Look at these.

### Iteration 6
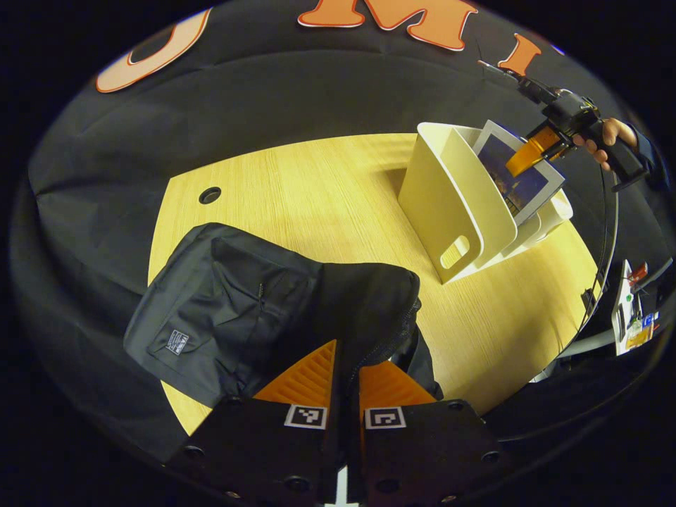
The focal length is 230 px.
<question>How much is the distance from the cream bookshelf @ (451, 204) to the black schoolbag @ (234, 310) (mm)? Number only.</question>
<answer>350</answer>
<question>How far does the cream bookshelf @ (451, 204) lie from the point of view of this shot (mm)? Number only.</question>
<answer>288</answer>
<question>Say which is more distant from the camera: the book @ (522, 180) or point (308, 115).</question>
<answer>point (308, 115)</answer>

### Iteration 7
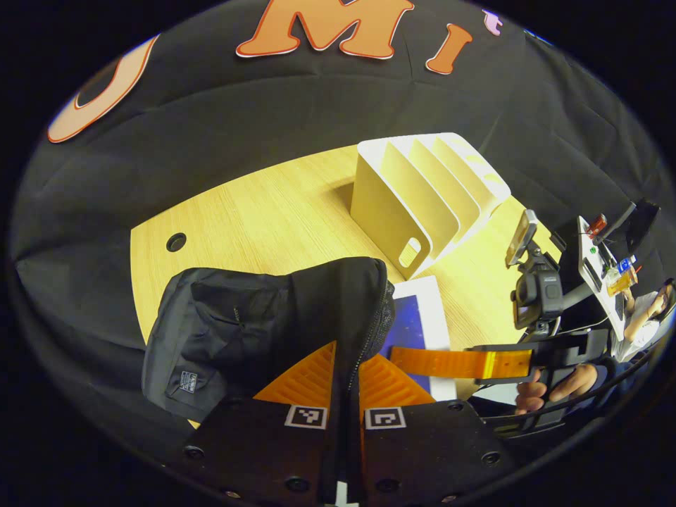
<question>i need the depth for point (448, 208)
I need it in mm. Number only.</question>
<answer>352</answer>
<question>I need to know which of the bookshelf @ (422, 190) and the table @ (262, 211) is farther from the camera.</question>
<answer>table</answer>
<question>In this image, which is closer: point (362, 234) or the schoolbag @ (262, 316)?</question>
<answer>schoolbag @ (262, 316)</answer>

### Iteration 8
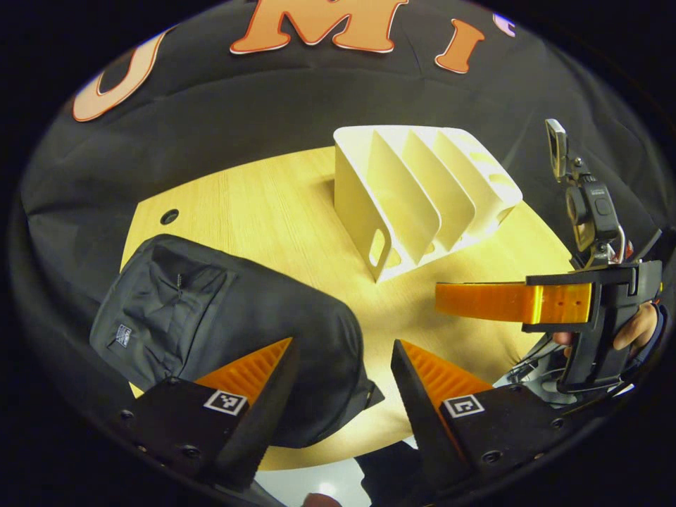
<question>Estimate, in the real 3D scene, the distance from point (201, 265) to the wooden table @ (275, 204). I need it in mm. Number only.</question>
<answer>233</answer>
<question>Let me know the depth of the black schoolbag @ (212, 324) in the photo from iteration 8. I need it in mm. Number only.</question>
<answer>273</answer>

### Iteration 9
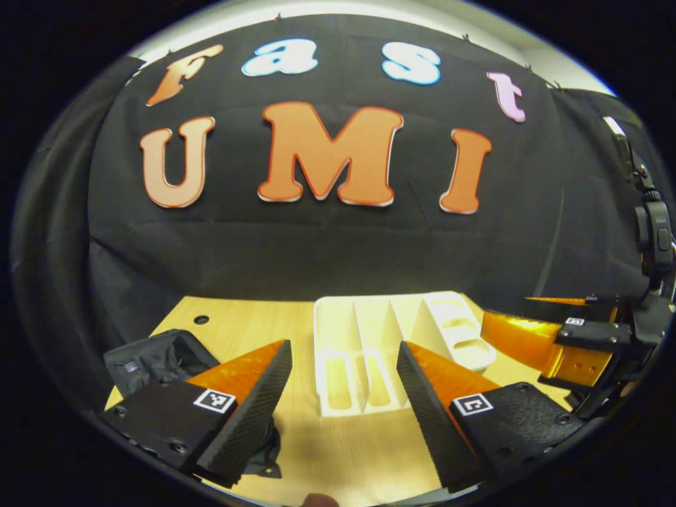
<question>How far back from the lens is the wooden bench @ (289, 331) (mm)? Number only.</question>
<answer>612</answer>
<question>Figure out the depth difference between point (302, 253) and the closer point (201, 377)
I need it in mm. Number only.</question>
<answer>601</answer>
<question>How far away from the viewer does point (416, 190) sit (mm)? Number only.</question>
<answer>608</answer>

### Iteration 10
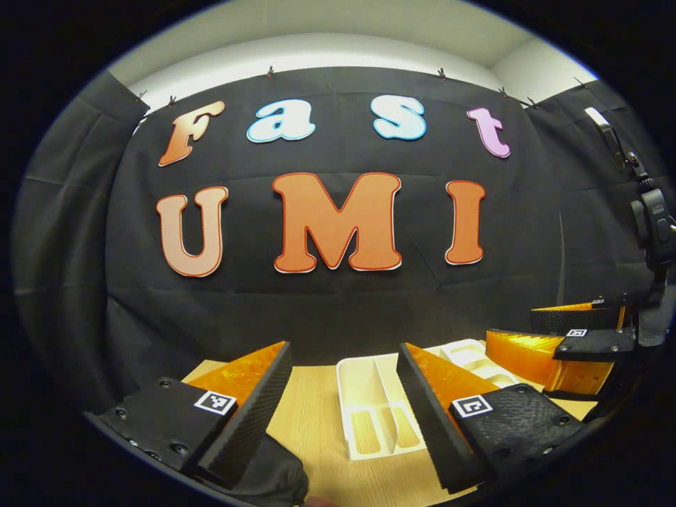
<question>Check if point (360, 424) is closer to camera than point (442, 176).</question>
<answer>yes</answer>
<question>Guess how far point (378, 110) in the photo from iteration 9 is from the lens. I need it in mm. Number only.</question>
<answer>502</answer>
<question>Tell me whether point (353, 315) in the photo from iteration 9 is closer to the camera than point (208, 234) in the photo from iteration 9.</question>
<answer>yes</answer>
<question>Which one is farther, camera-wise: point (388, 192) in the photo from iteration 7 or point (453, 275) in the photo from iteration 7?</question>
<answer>point (453, 275) in the photo from iteration 7</answer>
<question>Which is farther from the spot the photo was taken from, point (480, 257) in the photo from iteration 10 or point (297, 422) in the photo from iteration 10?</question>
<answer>point (480, 257) in the photo from iteration 10</answer>
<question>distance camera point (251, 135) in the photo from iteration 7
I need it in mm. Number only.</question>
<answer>442</answer>
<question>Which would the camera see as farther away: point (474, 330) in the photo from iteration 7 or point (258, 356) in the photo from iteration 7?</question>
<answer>point (474, 330) in the photo from iteration 7</answer>
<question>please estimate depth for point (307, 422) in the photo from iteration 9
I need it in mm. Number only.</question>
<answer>314</answer>
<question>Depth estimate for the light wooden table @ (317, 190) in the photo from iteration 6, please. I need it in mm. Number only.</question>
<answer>457</answer>
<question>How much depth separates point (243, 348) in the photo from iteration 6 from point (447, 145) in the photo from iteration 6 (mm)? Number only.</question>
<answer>81</answer>
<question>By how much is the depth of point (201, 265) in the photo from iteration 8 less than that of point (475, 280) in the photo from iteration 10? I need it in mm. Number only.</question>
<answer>349</answer>
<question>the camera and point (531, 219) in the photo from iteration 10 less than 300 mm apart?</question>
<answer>no</answer>
